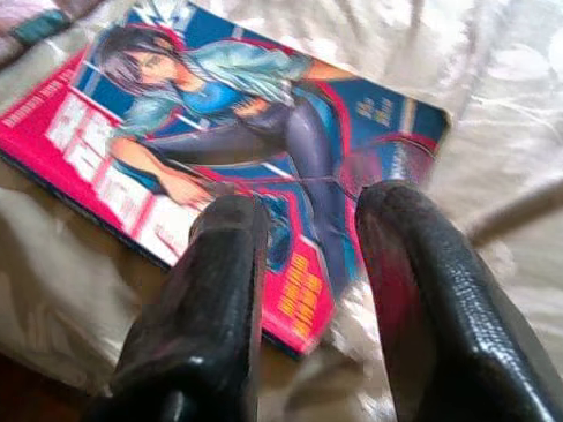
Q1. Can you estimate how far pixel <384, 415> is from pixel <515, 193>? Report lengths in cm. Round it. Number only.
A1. 14

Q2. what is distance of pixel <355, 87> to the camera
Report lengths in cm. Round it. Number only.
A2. 27

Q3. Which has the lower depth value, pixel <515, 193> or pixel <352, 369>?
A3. pixel <352, 369>

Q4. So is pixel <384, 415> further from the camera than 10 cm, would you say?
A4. Yes

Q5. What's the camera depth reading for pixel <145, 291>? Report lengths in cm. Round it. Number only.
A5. 23

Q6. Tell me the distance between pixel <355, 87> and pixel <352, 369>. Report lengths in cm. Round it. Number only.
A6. 16

